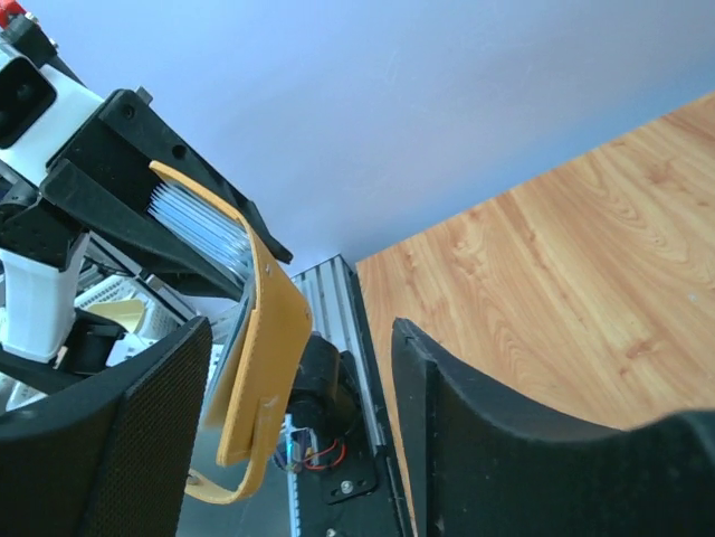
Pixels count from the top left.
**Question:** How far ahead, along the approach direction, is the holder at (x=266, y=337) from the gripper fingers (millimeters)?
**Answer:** Approximately 19 mm

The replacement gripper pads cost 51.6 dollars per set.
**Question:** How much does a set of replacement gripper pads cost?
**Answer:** A set of replacement gripper pads costs 51.6 dollars.

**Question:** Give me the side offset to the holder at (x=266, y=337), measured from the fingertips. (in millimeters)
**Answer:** Left by 15 mm

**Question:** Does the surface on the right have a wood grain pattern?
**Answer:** Yes, it does.

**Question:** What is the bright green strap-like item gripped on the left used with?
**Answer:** The strap-like item gripped on the left is actually yellow-orange, not green, and what it is used with isn't clear.

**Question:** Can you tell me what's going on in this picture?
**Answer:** A black and white robot arm on the left grips a yellow-orange item with clear layered sleeves inside, next to a wood-grain tabletop and a pale bluish wall, with dark gripper fingers in the foreground.

